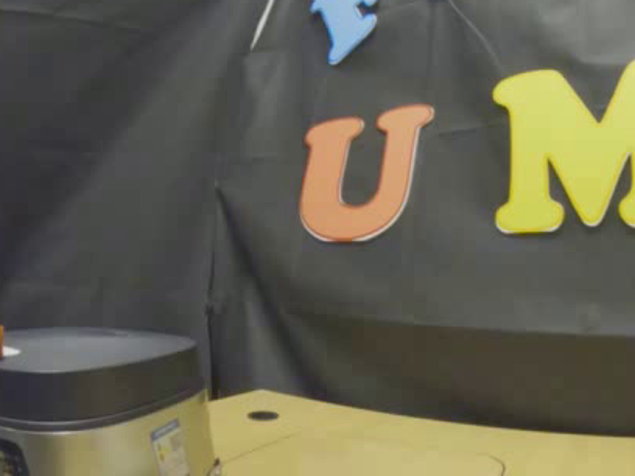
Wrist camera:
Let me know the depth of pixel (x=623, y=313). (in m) 0.618
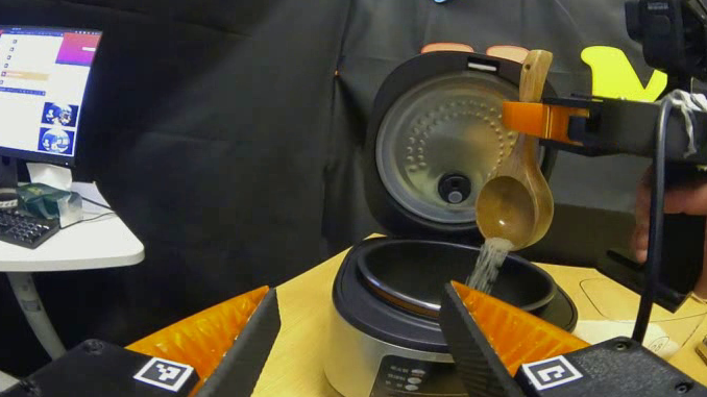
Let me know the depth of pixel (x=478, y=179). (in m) 0.352
